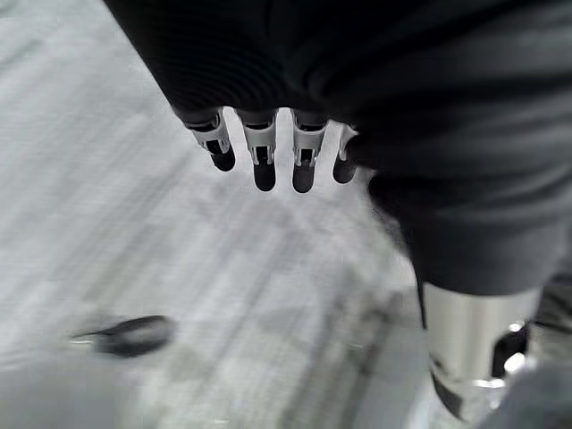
The spot at pixel column 248, row 370 lies at roughly 55.2 cm from the camera.
The camera sees the spot at pixel column 252, row 302 at a depth of 57.6 cm.
For the spot at pixel column 540, row 74 versus the spot at pixel column 139, row 113, closer to the camera is the spot at pixel column 540, row 74.
